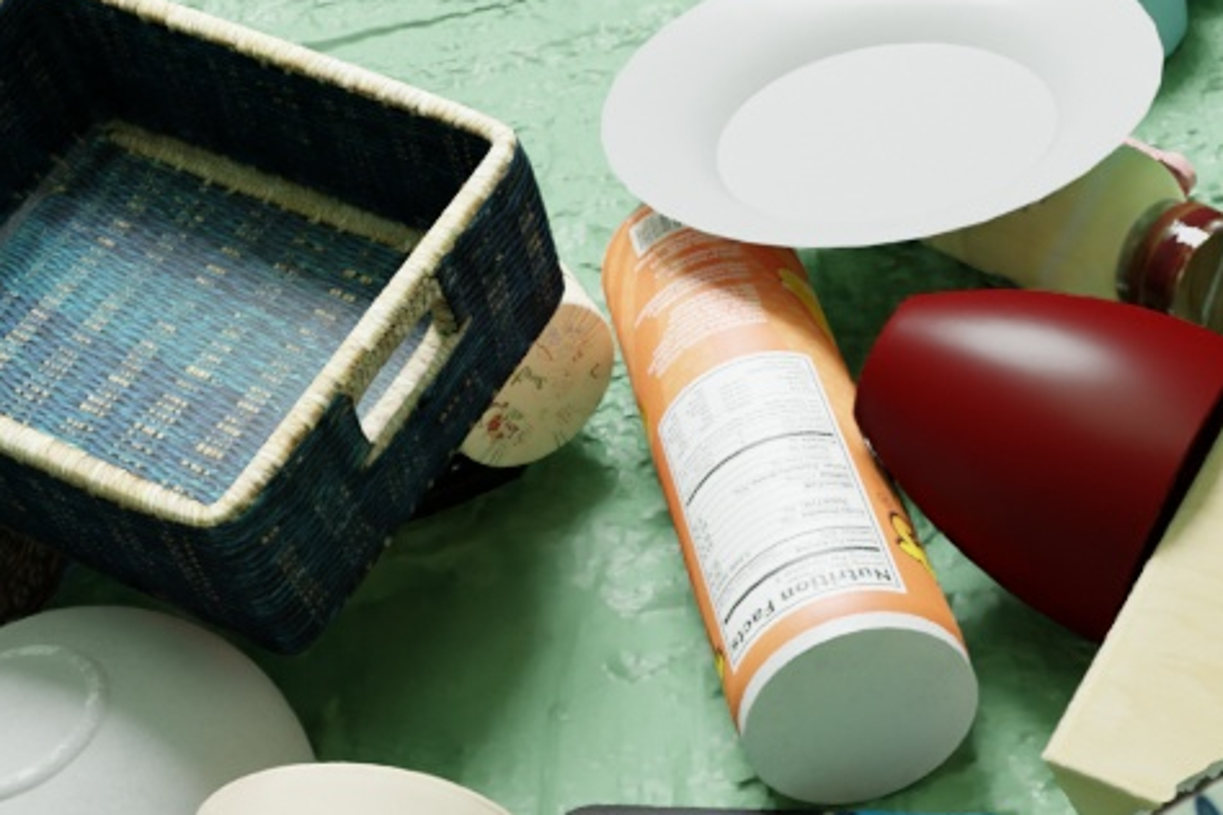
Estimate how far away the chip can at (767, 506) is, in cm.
67.5
